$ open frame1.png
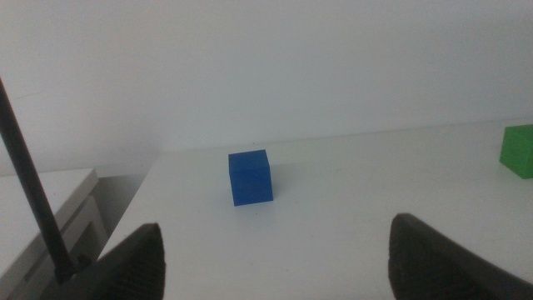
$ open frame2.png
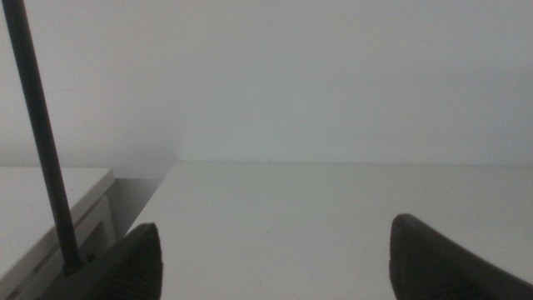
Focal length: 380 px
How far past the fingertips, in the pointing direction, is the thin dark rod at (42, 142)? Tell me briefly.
284 millimeters from the fingertips.
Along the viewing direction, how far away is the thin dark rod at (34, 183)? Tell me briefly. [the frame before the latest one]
429 millimeters, roughly.
